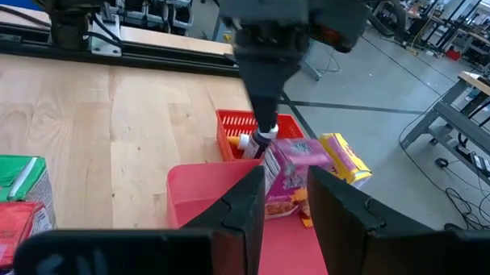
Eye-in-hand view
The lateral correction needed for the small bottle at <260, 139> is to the left.
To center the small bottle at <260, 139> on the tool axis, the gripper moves 0.4in to the left and 3.5in down.
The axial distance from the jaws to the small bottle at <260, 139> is 9.9in.
